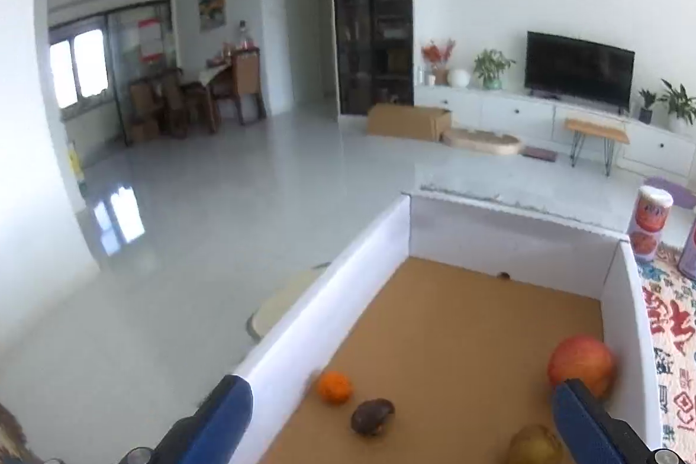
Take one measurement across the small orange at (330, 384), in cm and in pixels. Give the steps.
True size ≈ 4.0 cm
Opposite edges: (320, 374), (349, 403)
Size in the image = √((349 - 320)² + (403 - 374)²) = 41 px
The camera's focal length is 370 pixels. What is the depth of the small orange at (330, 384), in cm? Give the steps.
Depth = focal length · true size / size in the image = 370 · 4.0 / 41 = 36.1 cm
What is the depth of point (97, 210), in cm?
207.9
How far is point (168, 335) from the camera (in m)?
1.15
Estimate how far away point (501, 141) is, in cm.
256.1
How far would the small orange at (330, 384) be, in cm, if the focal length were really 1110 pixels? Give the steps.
Depth = focal length · true size / size in the image = 1110 · 4.0 / 41 = 108.3 cm
